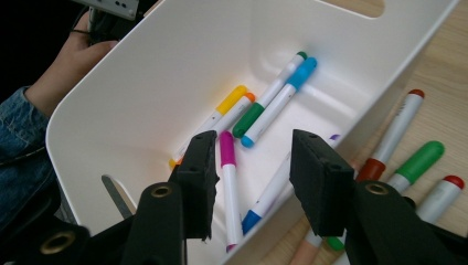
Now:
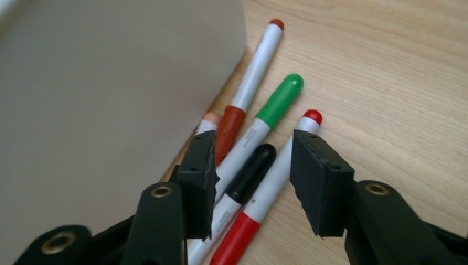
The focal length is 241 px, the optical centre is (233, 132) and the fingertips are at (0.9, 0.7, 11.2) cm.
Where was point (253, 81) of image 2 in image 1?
[394, 140]
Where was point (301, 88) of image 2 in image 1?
[442, 154]
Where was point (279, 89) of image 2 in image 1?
[420, 152]
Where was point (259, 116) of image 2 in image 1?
[400, 172]
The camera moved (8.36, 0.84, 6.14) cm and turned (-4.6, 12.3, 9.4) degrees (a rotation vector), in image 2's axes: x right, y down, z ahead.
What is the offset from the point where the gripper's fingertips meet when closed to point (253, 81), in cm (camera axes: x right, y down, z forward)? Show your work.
Same point in image 1: (394, 140)
Lens distortion: small
Without the rotation = (394, 140) rotated by (4.6, -12.3, -9.4) degrees = (326, 101)
Disparity in x = 326 - 253 = 73 px
Pixels from centre = 326 - 233 = 93 px
Depth = (focal length · move right - pixels from centre · move ahead) / disparity = (241 · 8.36 - 93 · 6.14) / 73 = (2014.76 - 571.02) / 73 = 1443.74 / 73 = 19.8 cm
Right of the camera = (x - centre x) · depth / focal length = (253 - 233) · 19.8 / 241 = 1.6 cm
Down from the camera = (y - centre y) · depth / focal length = (81 - 132) · 19.8 / 241 = -4.2 cm
Offset = (right, down, depth) - fingertips = (1.6, -4.2, 19.8) - (0.9, 0.7, 11.2) = (0.7, -4.9, 8.6) cm
Between the fingers? no
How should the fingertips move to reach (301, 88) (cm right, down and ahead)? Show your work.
Same point in image 1: (442, 154)
Lens distortion: small
Without the rotation = (442, 154) rotated by (4.6, -12.3, -9.4) degrees = (364, 107)
Disparity in x = 364 - 301 = 63 px
Pixels from centre = 364 - 233 = 131 px
Depth = (focal length · move right - pixels from centre · move ahead) / disparity = (241 · 8.36 - 131 · 6.14) / 63 = (2014.76 - 804.34) / 63 = 1210.42 / 63 = 19.2 cm
Right of the camera = (x - centre x) · depth / focal length = (301 - 233) · 19.2 / 241 = 5.4 cm
Down from the camera = (y - centre y) · depth / focal length = (88 - 132) · 19.2 / 241 = -3.5 cm
Offset = (right, down, depth) - fingertips = (5.4, -3.5, 19.2) - (0.9, 0.7, 11.2) = (4.5, -4.2, 8.0) cm
Between the fingers? no
